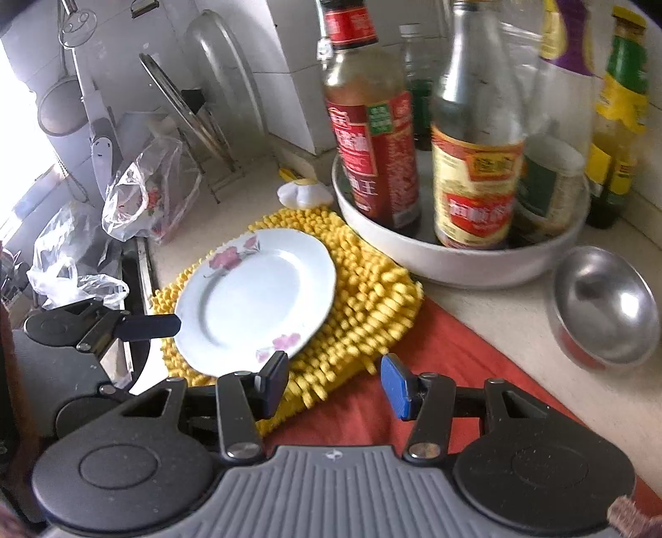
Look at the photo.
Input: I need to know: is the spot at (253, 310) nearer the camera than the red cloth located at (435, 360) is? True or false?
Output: false
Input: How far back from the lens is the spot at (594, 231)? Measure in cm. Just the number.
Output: 26.0
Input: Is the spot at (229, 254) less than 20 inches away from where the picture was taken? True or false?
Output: true
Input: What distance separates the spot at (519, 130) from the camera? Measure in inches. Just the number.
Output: 5.6
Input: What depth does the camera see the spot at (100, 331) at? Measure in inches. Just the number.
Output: 6.8
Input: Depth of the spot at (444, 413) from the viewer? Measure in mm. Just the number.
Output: 71
